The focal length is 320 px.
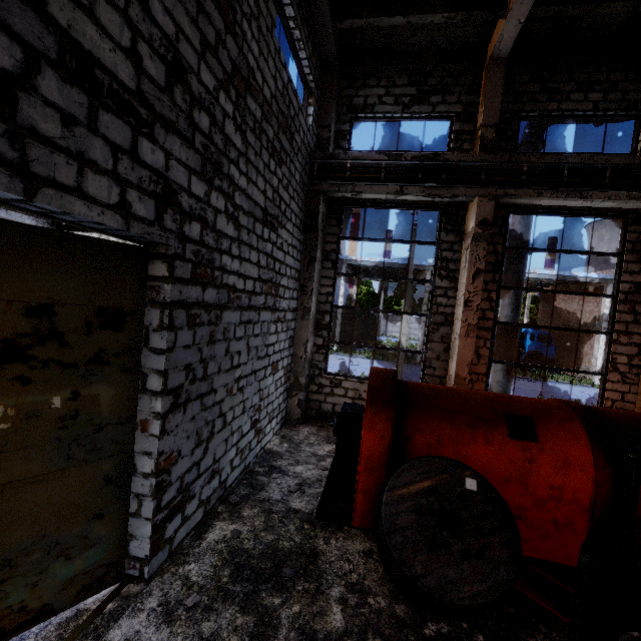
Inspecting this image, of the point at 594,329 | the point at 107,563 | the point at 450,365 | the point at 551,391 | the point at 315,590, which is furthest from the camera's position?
the point at 594,329

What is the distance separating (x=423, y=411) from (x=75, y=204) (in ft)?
16.5

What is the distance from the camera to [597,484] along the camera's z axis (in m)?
4.43

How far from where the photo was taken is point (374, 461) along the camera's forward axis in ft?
15.8

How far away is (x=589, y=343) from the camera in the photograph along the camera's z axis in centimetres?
2652

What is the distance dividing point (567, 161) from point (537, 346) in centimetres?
2409

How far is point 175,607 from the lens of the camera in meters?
3.51

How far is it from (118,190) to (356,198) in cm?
759

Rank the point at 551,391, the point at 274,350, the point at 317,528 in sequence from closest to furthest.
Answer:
the point at 317,528 → the point at 274,350 → the point at 551,391

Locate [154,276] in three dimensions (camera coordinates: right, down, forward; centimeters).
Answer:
(-184, -48, 357)

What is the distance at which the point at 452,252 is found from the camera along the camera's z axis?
8906 mm

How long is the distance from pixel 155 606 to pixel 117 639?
41cm

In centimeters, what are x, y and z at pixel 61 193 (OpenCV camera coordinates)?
(-183, -89, 226)

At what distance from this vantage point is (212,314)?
4.48 metres

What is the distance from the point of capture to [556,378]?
25031 mm

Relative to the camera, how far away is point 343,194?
873 cm

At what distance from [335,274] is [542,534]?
283 inches

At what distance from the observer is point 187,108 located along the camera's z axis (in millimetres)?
3490

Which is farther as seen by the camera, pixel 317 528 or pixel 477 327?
pixel 477 327

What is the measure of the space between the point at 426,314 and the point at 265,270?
5016mm

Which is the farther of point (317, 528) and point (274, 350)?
point (274, 350)

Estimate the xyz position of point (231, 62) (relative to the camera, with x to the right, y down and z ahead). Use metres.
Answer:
(-1.18, -3.43, 4.26)

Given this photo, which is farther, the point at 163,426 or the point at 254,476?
the point at 254,476
